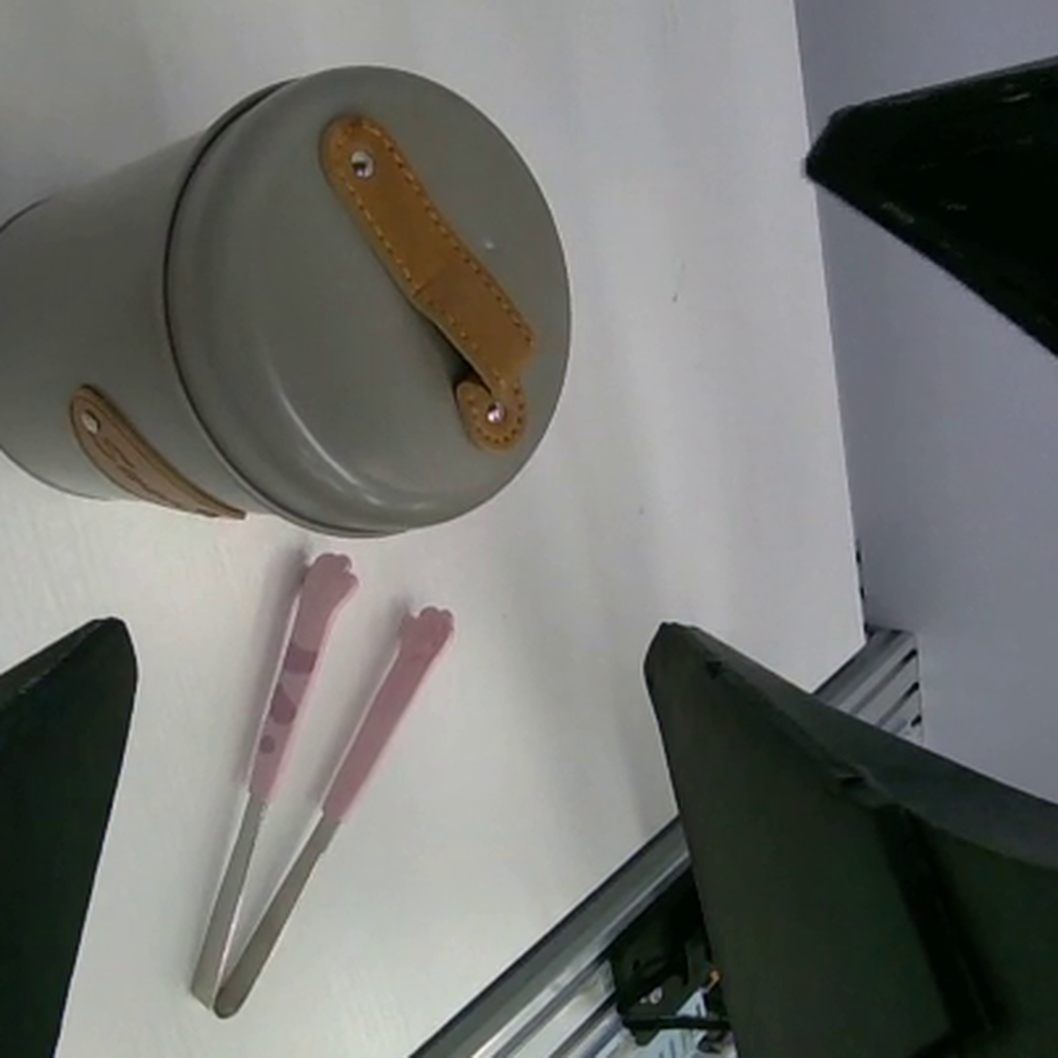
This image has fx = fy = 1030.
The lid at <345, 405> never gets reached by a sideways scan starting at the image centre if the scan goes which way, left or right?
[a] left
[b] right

b

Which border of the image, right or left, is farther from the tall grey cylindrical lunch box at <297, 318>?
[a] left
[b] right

b

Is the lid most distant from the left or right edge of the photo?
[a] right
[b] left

a

